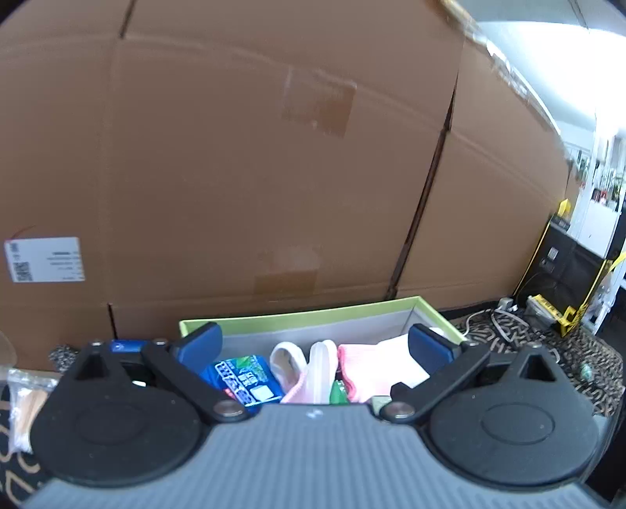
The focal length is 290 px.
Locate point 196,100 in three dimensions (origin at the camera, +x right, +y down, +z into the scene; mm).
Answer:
(-85, -111, 177)

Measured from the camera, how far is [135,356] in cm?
8.2

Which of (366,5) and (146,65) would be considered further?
(366,5)

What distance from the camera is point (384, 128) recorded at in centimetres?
26.3

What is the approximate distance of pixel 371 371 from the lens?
264mm

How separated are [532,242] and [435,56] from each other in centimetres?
56.8

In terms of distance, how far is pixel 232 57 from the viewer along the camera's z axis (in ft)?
0.565

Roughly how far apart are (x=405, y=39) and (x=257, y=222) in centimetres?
23.6

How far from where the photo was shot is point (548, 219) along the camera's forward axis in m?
0.587

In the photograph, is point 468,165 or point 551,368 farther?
point 468,165

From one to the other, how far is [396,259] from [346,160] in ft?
0.512

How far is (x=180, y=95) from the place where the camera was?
0.169 metres

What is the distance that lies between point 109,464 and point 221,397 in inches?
1.38

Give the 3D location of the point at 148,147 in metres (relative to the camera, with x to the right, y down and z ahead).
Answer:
(-0.120, -0.077, 0.176)

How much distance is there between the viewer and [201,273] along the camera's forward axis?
0.800 feet

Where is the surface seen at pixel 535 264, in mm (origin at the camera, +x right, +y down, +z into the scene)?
(587, 27, 611)

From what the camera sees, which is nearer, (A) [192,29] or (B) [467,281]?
(A) [192,29]

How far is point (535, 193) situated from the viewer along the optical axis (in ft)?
1.601

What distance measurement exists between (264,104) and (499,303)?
0.702 m

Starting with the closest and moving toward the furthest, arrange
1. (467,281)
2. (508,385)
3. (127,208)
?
(508,385) < (127,208) < (467,281)

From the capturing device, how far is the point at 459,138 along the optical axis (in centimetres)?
31.6

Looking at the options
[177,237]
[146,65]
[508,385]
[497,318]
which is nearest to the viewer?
[508,385]

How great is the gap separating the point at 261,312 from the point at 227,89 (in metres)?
0.214
